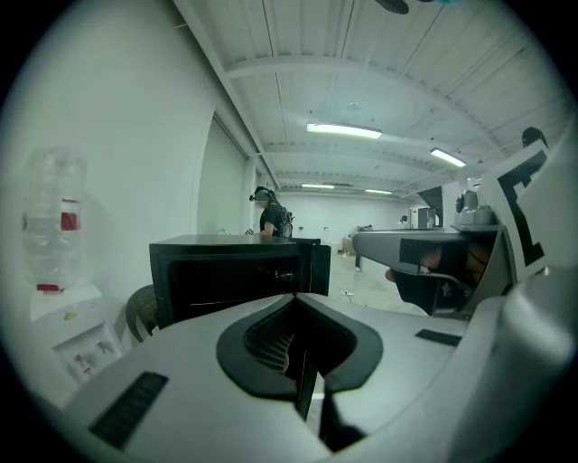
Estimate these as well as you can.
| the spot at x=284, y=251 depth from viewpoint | 0.33 m |
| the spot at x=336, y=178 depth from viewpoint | 4.09 m |
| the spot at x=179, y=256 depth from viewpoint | 0.22 m |
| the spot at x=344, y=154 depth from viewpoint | 2.70 m |
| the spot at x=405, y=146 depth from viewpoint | 2.10 m |
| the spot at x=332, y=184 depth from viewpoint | 4.20 m |
